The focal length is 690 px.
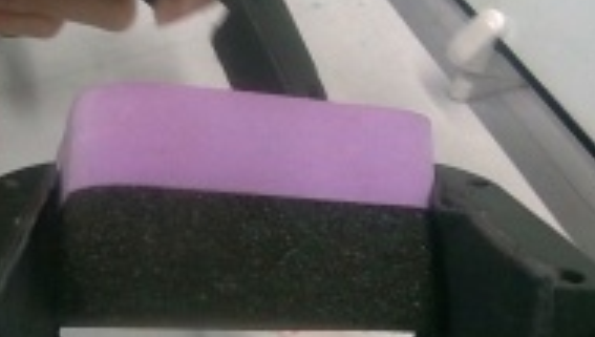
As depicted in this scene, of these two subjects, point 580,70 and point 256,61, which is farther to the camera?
point 580,70

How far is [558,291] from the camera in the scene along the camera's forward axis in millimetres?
75

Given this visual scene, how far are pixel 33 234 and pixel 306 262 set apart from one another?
0.113ft

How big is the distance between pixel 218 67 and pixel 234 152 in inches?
8.50

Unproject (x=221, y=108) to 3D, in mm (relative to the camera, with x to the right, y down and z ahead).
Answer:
(-10, -8, 91)

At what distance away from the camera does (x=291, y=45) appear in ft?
0.558

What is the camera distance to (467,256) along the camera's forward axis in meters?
0.088

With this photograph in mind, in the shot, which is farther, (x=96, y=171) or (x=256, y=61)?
(x=256, y=61)

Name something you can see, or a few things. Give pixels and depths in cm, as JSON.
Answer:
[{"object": "black felt underside", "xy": [240, 259], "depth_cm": 8.7}]

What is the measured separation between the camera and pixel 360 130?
0.096 metres

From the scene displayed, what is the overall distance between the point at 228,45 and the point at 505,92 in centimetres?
14.0

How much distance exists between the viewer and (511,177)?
24.9 cm

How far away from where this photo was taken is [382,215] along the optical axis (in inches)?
3.62

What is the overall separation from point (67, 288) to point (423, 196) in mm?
48

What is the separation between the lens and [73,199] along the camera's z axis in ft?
0.274

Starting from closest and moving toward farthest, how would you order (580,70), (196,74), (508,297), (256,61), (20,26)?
1. (508,297)
2. (256,61)
3. (20,26)
4. (580,70)
5. (196,74)

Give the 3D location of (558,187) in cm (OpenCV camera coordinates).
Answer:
(8.4, 0.6, 24.5)

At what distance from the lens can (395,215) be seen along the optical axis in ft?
0.303
